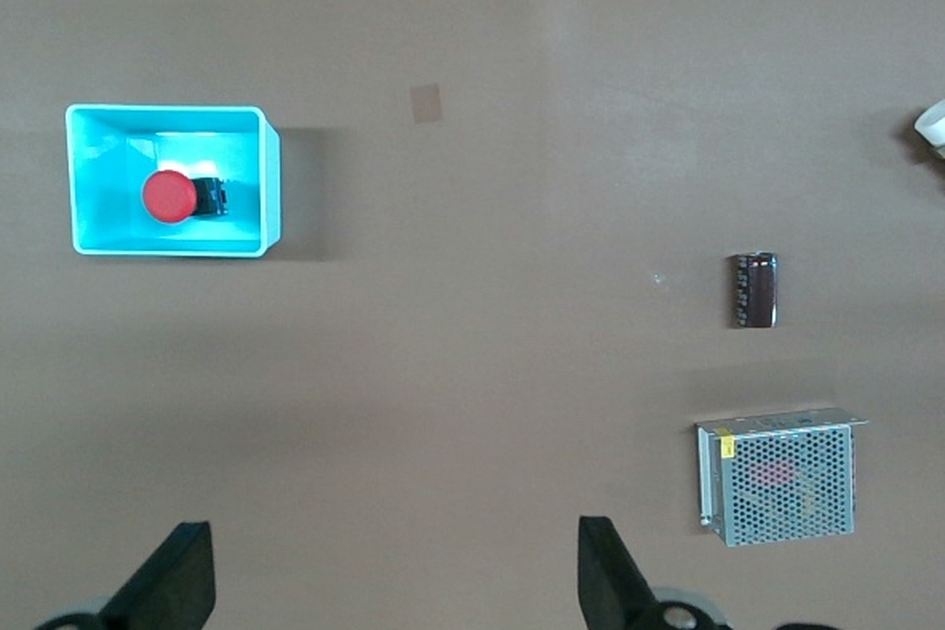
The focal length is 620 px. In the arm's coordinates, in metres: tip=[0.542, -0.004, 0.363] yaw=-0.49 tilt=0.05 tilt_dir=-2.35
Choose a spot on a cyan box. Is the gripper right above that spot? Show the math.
Cyan box: pixel (163, 248)
Going straight down, the gripper lands at: (433, 312)
Gap right in the image ~ -0.204 m
Gap up in the image ~ 0.062 m
Image right, in the arm's axes = (cos(yaw), sin(yaw)) = (cos(-0.49), sin(-0.49)) = (0.882, -0.471)
Image up, in the arm's axes = (-sin(yaw), cos(yaw)) = (0.471, 0.882)
Move = gap right * image right + gap up * image up = -0.204 * (0.882, -0.471) + 0.062 * (0.471, 0.882) = (-0.151, 0.151) m
Goal = tip + move = (0.542, -0.004) + (-0.151, 0.151) = (0.391, 0.147) m
Length of the move = sqrt((-0.151)**2 + 0.151**2) = 0.214 m
Lined up (within 0.02 m)? 0.214 >= 0.02, so no
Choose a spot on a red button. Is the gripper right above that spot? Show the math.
Red button: pixel (170, 194)
Going straight down, the gripper lands at: (433, 312)
Gap right in the image ~ -0.184 m
Gap up in the image ~ 0.103 m
Image right, in the arm's axes = (cos(yaw), sin(yaw)) = (cos(-0.49), sin(-0.49)) = (0.882, -0.471)
Image up, in the arm's axes = (-sin(yaw), cos(yaw)) = (0.471, 0.882)
Move = gap right * image right + gap up * image up = -0.184 * (0.882, -0.471) + 0.103 * (0.471, 0.882) = (-0.114, 0.178) m
Goal = tip + move = (0.542, -0.004) + (-0.114, 0.178) = (0.428, 0.174) m
Length of the move = sqrt((-0.114)**2 + 0.178**2) = 0.211 m
Lined up (within 0.02 m)? 0.211 >= 0.02, so no
